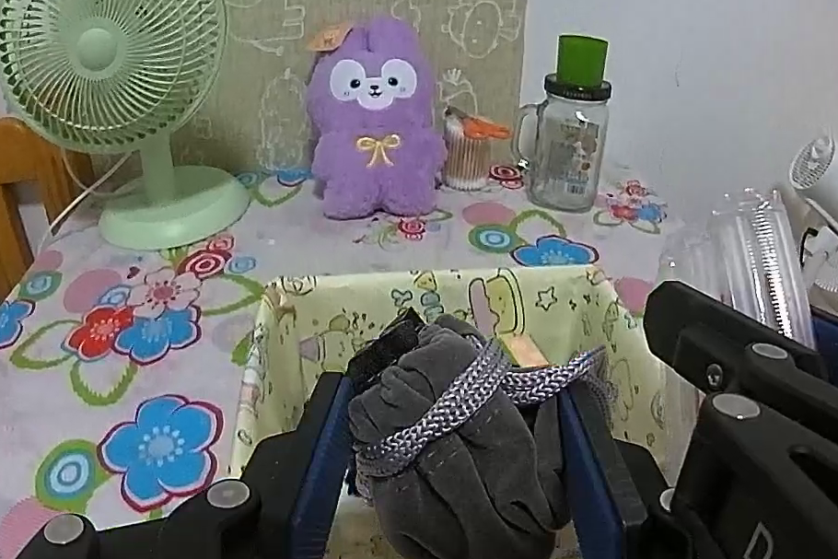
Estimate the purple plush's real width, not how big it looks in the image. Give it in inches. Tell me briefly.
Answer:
Somewhere near 4.9 inches.
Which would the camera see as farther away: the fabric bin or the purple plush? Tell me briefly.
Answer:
Farther: the purple plush
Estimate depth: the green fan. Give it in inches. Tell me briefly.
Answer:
Depth: 14.2 inches.
